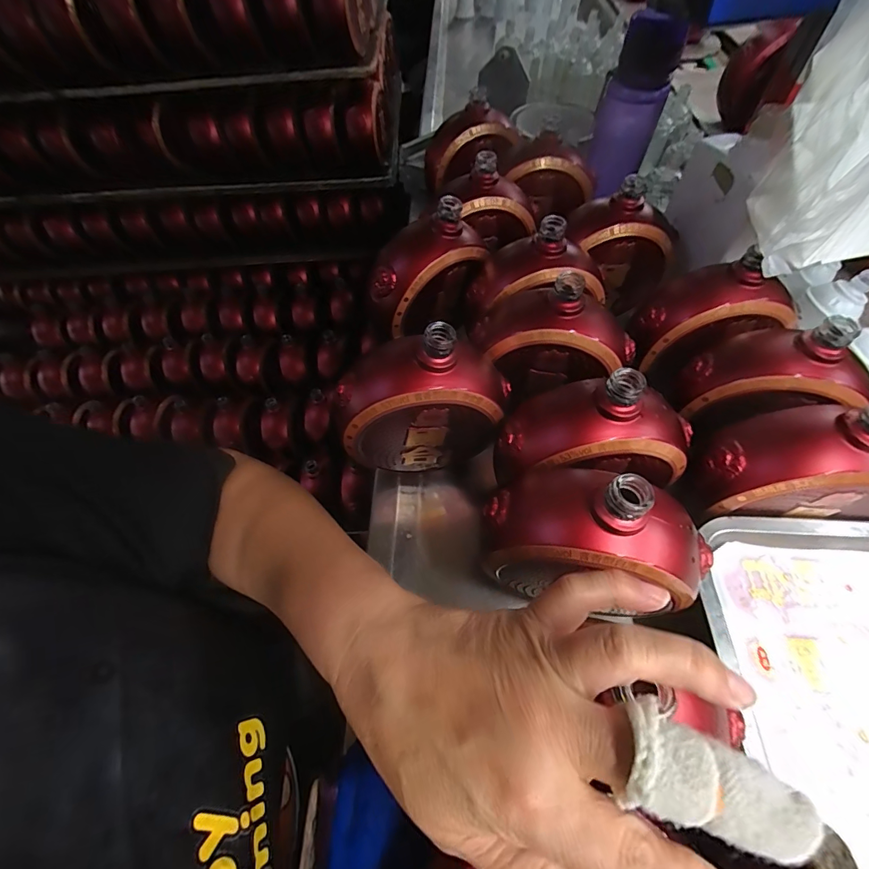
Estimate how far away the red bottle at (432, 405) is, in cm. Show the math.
Endpoints: (334, 397), (509, 397)
True size: about 14.2 cm
Size in pixels = 509 - 334 = 175 px
Focal length: about 410 px
Distance = focal length * true size / size in pixels = 410 * 14.2 / 175 = 33.3 cm
